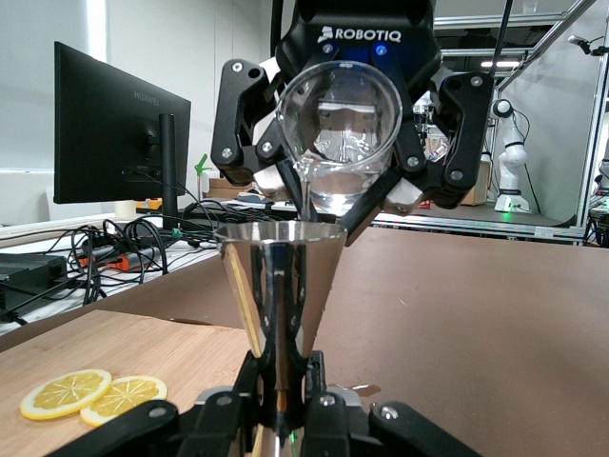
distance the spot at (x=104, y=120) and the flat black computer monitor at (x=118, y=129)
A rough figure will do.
5 centimetres
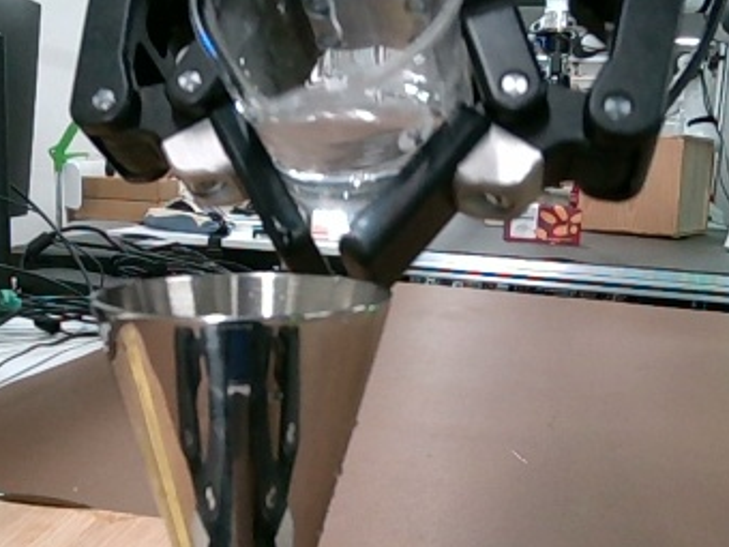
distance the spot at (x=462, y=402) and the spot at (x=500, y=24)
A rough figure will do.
55 centimetres
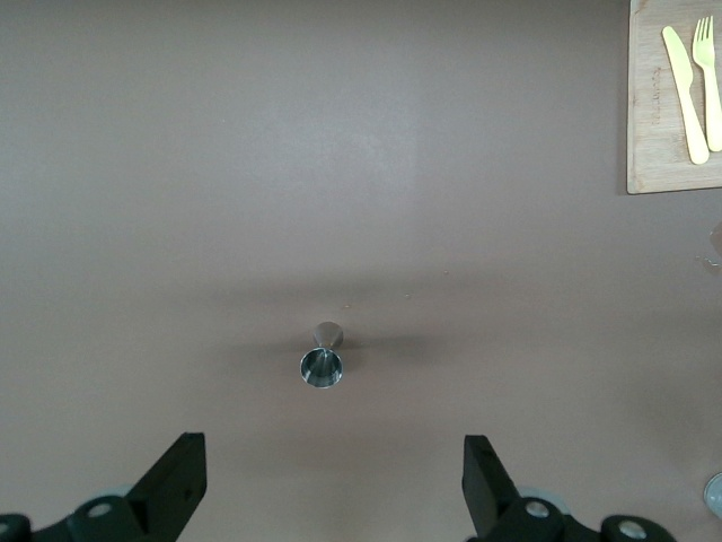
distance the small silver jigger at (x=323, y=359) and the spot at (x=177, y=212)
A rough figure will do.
27 centimetres
